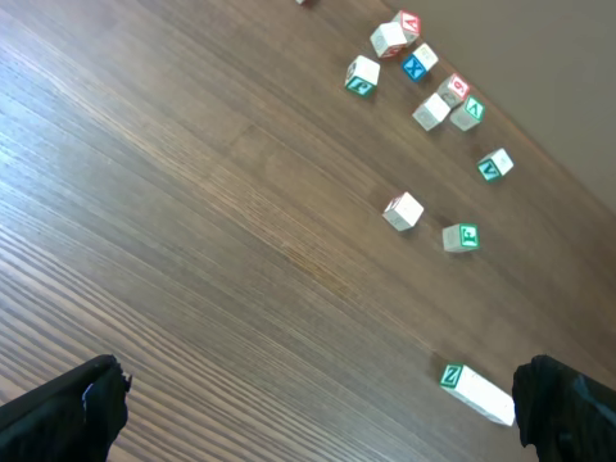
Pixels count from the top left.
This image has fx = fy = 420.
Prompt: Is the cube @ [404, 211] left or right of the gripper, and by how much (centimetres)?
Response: 8.8 centimeters right

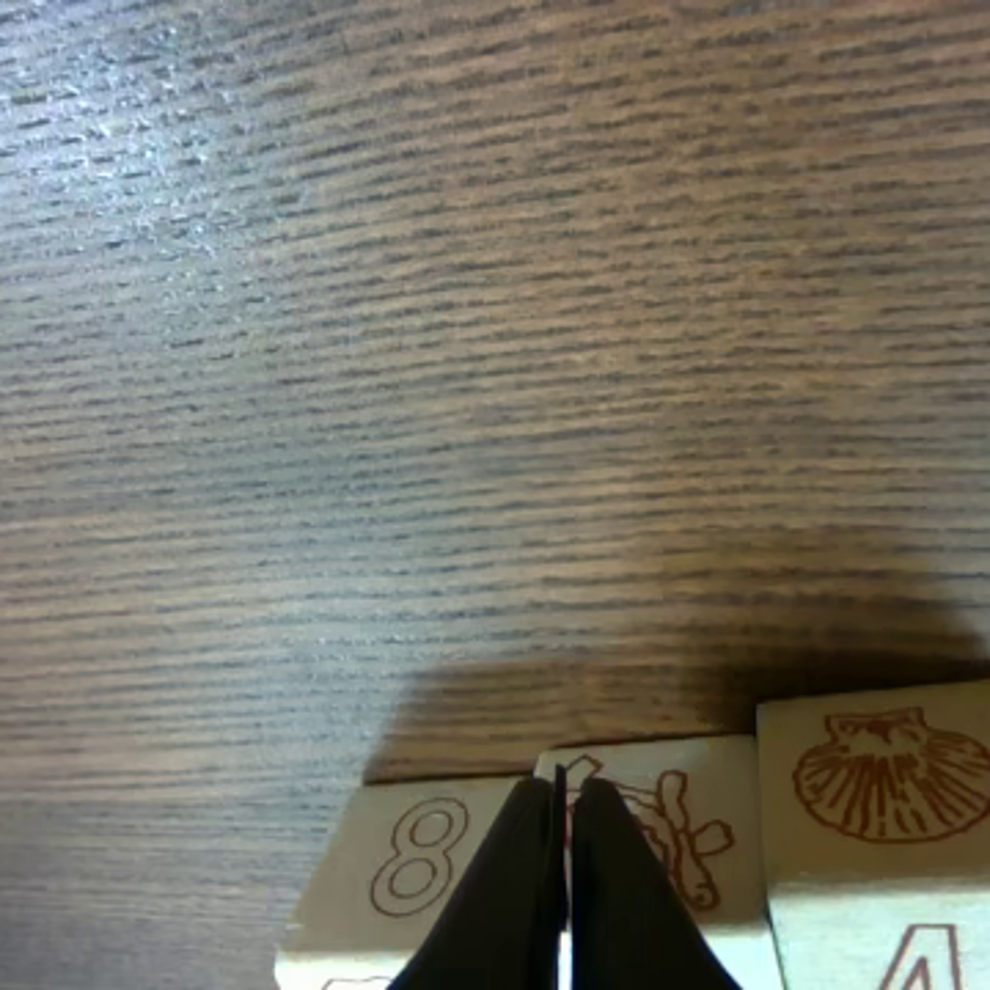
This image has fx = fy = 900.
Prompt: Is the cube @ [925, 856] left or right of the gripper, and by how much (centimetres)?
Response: 3.5 centimeters right

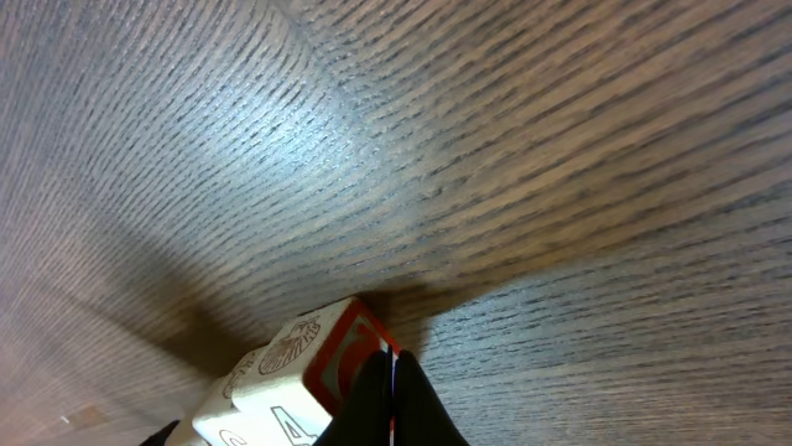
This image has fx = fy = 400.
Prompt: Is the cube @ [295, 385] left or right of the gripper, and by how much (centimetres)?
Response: 2.1 centimeters left

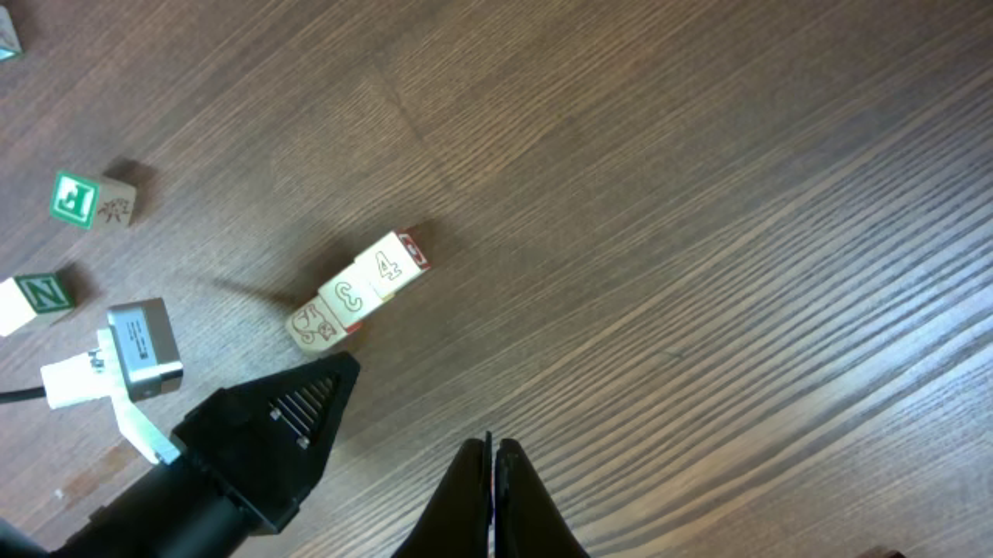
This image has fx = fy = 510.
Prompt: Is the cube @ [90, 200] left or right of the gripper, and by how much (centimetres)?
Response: 25.2 centimeters left

